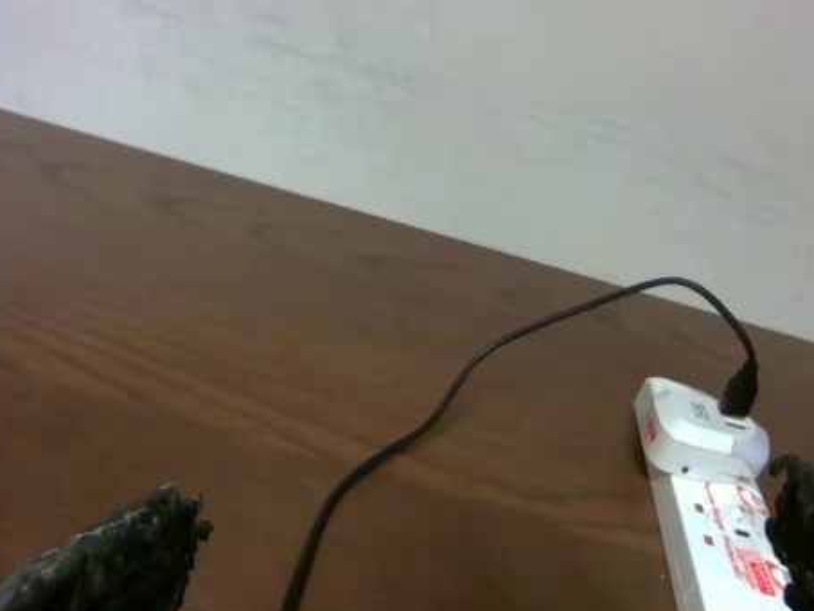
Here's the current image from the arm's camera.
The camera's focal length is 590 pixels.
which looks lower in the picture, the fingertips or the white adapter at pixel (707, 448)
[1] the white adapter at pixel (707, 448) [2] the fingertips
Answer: [2] the fingertips
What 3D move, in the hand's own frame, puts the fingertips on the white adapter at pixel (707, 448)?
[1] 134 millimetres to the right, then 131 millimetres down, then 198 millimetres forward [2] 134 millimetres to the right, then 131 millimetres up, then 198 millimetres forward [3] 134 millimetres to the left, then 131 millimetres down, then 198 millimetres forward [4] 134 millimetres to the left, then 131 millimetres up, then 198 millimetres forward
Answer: [1] 134 millimetres to the right, then 131 millimetres down, then 198 millimetres forward
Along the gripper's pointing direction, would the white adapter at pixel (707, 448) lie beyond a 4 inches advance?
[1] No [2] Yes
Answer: [2] Yes
